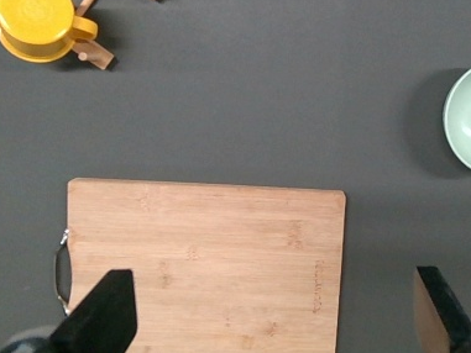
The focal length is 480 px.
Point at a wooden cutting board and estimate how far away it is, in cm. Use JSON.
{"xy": [235, 265], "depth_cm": 58.3}
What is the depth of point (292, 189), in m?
0.58
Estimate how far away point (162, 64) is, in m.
0.57
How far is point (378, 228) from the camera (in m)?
0.60
